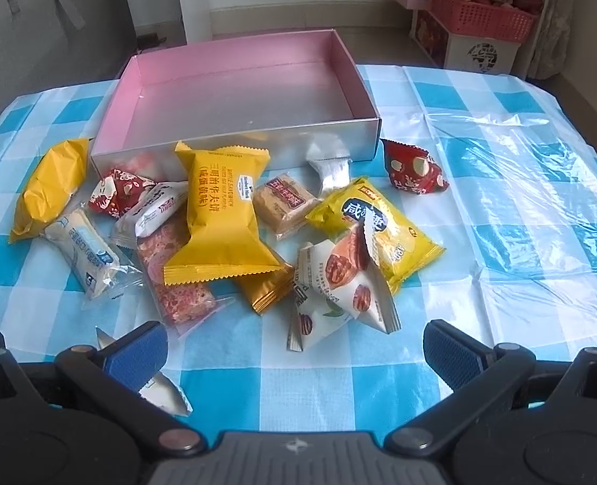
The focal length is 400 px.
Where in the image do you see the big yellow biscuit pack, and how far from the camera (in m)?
[222,217], 0.240 m

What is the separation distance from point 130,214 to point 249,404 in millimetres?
173

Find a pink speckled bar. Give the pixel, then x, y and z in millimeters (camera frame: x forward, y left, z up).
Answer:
(190, 303), at (250, 70, -40)

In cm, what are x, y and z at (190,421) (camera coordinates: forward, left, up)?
(21.6, 6.5, -10.9)

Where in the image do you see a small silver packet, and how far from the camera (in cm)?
(162, 388), 20.4 cm

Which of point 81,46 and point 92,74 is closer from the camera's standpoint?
point 81,46

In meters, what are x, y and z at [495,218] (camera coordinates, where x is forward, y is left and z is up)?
(0.309, -0.169, 0.020)

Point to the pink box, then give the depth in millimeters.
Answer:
(245,91), 422 millimeters

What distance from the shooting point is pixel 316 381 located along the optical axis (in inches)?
9.14

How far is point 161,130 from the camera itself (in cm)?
38.5

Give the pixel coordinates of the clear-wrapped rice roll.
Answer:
(86, 254)

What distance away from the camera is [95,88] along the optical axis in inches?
17.77

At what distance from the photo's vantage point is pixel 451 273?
27.7 centimetres

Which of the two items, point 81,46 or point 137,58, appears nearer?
point 137,58

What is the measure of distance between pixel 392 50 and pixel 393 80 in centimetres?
85.0

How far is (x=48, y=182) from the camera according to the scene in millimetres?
291

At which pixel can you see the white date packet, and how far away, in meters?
(340, 290), 0.218 meters

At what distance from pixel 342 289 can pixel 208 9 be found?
1259 millimetres

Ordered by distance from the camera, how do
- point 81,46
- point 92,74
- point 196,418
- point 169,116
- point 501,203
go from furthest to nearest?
1. point 92,74
2. point 81,46
3. point 169,116
4. point 501,203
5. point 196,418

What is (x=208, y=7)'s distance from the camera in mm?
1135

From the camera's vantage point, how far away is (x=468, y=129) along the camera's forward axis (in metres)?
0.38

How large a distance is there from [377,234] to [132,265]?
176mm

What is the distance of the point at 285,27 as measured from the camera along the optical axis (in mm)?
1236
